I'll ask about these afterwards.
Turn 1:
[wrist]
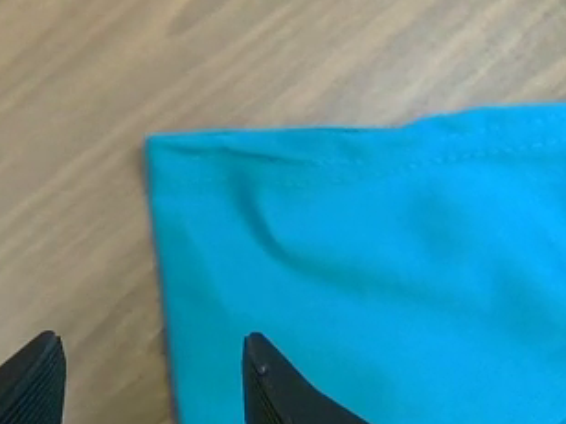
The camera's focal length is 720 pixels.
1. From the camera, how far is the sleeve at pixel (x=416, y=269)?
around 8.4 inches
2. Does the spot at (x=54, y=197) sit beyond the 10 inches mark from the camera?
no
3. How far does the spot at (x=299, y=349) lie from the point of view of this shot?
around 8.1 inches
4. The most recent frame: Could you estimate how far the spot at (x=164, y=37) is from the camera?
around 8.3 inches
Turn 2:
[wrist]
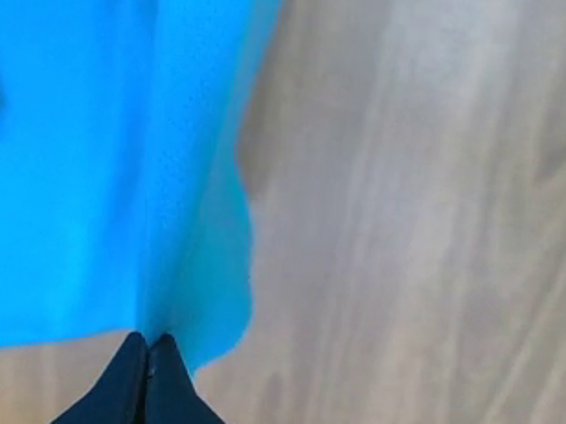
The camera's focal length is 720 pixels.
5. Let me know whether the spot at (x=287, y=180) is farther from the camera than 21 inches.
no
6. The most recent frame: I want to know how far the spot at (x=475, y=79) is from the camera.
around 8.7 inches
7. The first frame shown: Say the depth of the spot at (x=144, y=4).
around 8.3 inches
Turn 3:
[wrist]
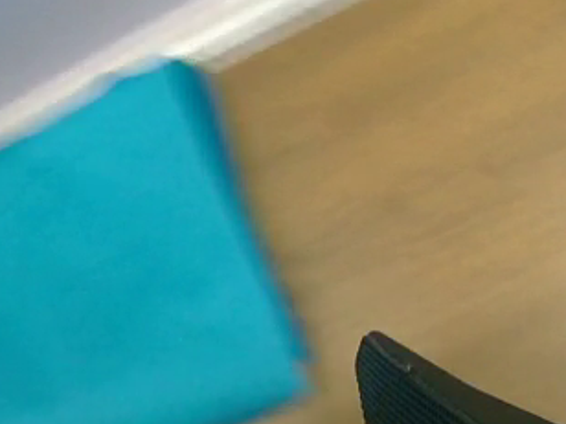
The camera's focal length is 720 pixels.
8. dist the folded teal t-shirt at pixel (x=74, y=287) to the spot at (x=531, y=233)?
around 9.9 inches
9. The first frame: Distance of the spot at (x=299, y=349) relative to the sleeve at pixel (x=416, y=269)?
around 1.6 inches
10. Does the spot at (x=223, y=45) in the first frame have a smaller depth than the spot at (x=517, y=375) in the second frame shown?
yes
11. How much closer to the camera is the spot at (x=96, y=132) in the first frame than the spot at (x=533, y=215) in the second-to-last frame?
1.4 inches
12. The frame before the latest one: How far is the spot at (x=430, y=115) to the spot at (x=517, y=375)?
around 4.1 inches
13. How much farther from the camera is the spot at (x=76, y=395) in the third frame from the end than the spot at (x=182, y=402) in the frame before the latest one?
3.7 inches
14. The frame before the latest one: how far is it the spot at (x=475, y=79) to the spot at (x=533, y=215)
around 2.0 inches
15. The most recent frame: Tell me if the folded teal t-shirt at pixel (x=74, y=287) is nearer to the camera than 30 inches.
yes
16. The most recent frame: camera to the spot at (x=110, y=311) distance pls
around 14.2 inches
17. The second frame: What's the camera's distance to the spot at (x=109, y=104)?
around 8.5 inches
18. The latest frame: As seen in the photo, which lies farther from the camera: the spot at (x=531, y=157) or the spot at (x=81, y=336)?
the spot at (x=531, y=157)
